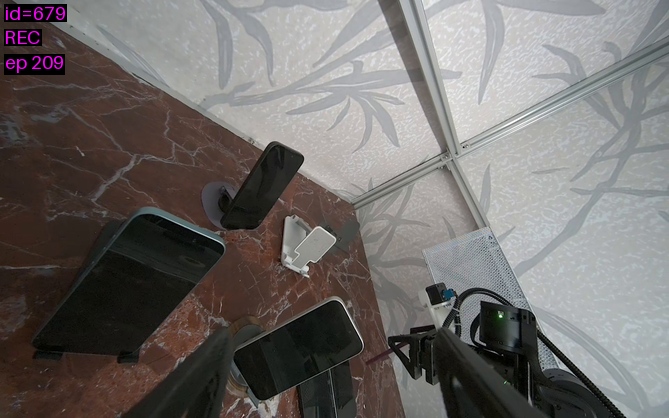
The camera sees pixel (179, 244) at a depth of 18.4 centimeters.
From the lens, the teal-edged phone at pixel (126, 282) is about 18.2 centimeters away.
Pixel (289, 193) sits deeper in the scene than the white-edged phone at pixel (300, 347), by 30.0 centimeters.
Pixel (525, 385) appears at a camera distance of 32.3 centimeters.
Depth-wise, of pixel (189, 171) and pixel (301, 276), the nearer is pixel (189, 171).
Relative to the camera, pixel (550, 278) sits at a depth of 58.2 centimeters.
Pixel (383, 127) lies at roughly 63.0 centimeters from the camera.
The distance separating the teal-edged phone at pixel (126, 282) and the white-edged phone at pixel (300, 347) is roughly 18.0 centimeters.
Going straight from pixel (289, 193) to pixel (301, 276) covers 19.0 centimeters.
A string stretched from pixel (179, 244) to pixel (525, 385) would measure 45.7 centimeters.
